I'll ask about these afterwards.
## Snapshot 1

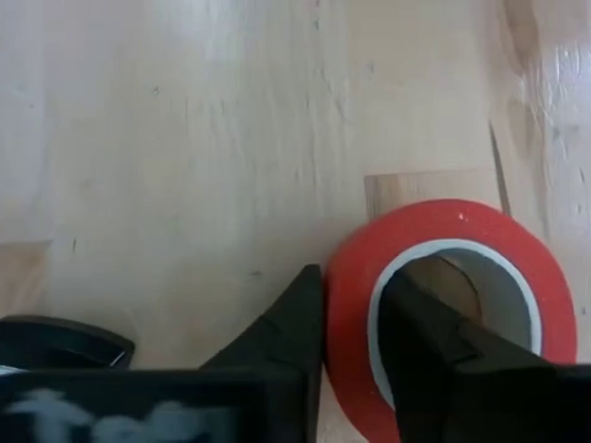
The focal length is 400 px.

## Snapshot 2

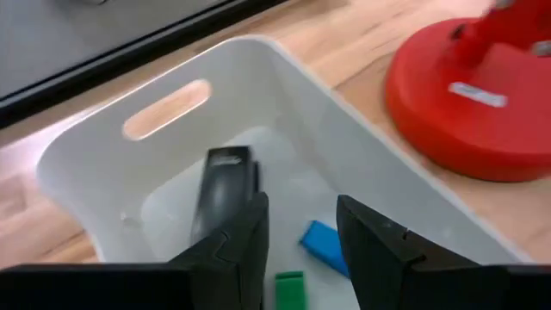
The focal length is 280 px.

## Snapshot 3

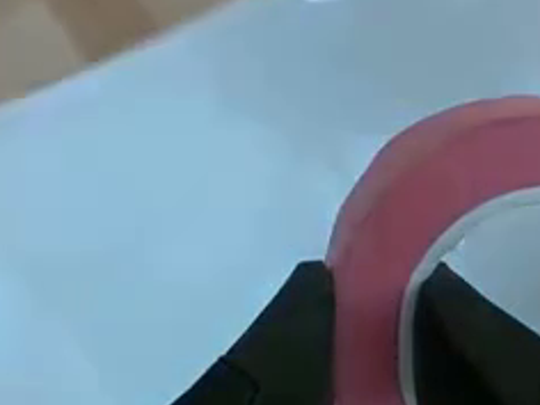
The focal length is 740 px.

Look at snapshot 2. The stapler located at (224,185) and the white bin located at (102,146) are 6.8 centimetres apart.
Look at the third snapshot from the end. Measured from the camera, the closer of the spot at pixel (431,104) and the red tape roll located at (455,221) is the red tape roll located at (455,221).
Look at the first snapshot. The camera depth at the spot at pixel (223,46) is 11.9 centimetres.
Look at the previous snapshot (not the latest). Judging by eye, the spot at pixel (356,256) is 8.4 centimetres from the camera.
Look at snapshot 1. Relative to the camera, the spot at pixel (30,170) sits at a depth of 11.0 centimetres.
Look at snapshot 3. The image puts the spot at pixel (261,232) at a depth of 23.1 centimetres.
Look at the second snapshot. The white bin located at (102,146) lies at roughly 14.9 centimetres from the camera.
